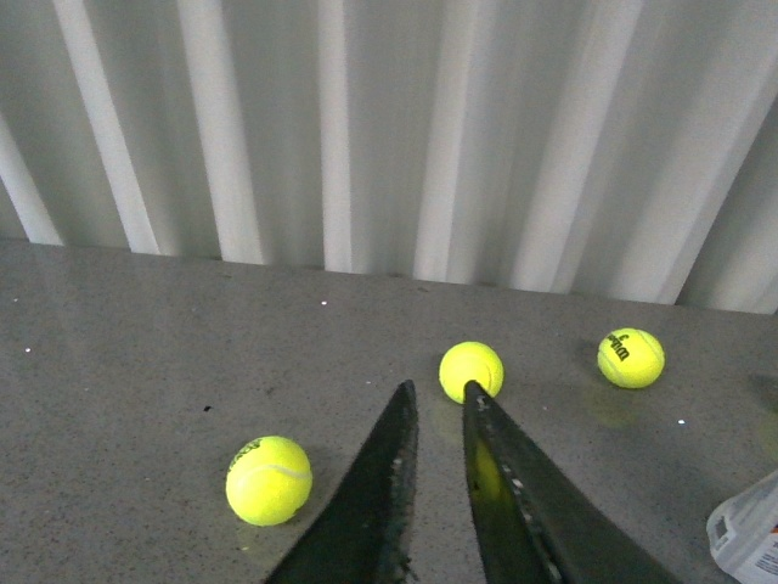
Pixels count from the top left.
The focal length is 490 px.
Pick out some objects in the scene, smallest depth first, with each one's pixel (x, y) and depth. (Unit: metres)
- clear plastic container: [743, 531], 0.364 m
- yellow tennis ball: [269, 479], 0.368 m
- yellow tennis ball: [466, 361], 0.497 m
- yellow tennis ball: [629, 358], 0.539 m

